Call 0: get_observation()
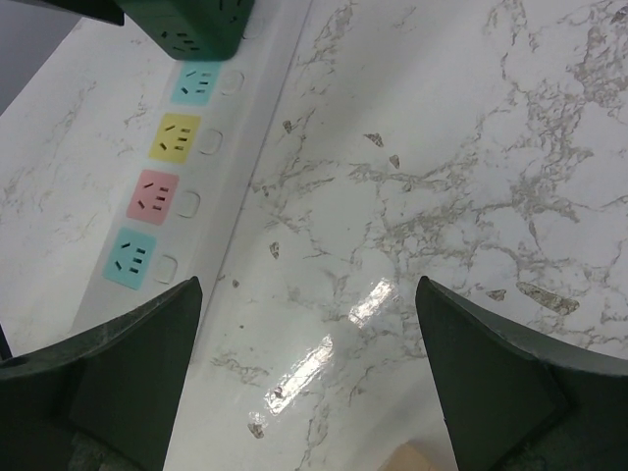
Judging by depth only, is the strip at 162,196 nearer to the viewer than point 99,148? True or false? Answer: True
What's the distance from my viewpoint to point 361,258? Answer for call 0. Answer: 0.218 metres
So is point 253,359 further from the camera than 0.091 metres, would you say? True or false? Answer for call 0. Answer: True
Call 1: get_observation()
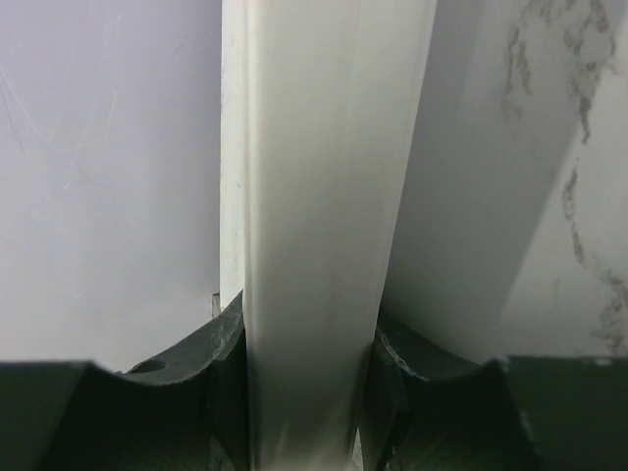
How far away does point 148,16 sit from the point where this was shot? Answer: 0.378 metres
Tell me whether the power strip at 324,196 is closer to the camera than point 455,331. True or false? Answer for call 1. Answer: True
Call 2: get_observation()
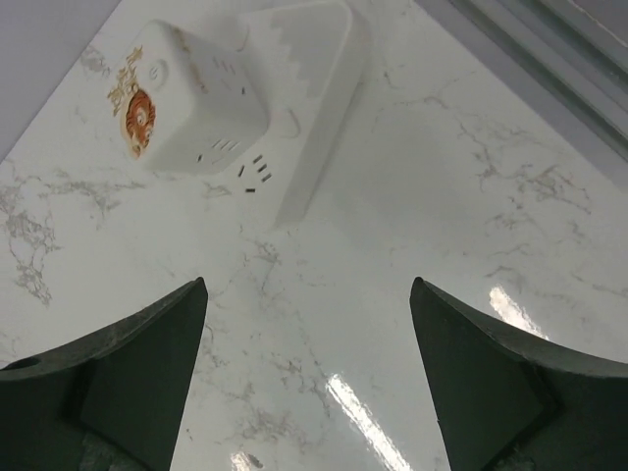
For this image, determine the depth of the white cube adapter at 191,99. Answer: 0.172 metres
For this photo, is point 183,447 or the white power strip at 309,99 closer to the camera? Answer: The white power strip at 309,99
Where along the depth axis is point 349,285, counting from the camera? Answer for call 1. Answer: 0.083 metres
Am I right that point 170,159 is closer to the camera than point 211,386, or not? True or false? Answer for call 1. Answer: False
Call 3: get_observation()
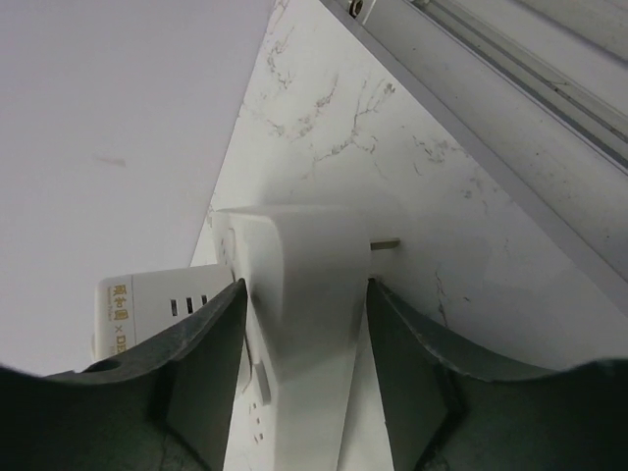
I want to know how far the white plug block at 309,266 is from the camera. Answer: 0.112 metres
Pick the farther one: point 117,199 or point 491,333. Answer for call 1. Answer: Point 117,199
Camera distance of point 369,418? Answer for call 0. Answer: 0.195 metres
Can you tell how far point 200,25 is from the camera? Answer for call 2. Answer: 0.283 metres
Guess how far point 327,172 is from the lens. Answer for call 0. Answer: 0.240 metres
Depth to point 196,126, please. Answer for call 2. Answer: 0.181 metres
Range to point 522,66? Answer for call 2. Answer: 0.220 metres
